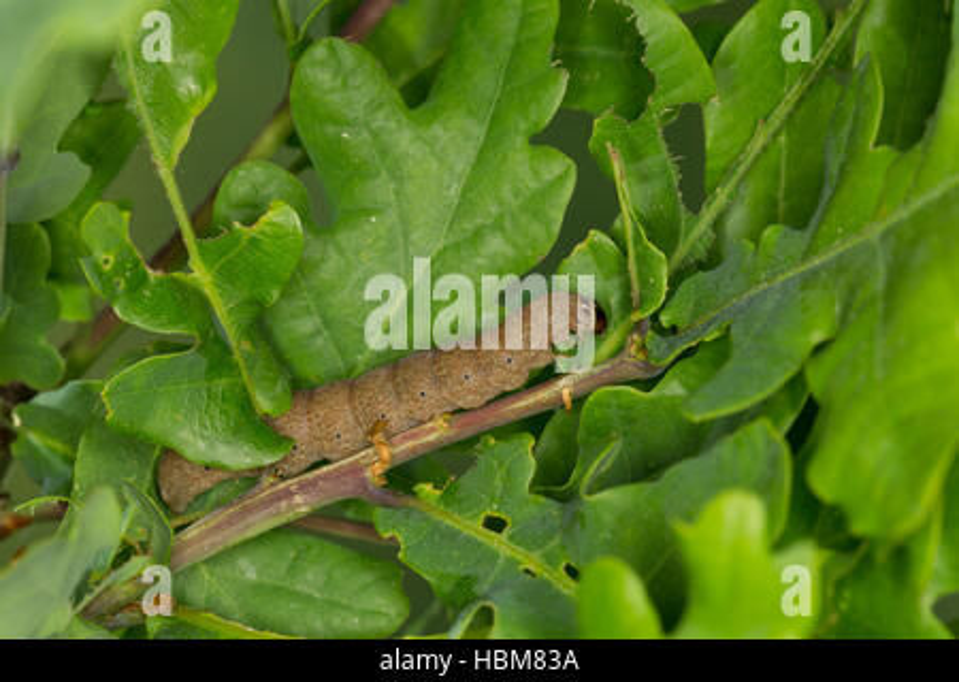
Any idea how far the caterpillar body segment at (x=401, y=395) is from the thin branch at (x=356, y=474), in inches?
Roughly 0.3 inches
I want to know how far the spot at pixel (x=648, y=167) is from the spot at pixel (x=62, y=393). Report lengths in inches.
Roughly 2.3 inches
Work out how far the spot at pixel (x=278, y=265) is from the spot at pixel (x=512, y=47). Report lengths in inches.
Roughly 1.0 inches
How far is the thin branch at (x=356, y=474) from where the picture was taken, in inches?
Roughly 5.1 inches
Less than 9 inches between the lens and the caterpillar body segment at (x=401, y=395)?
Yes
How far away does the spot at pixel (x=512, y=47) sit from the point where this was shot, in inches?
Roughly 5.0 inches
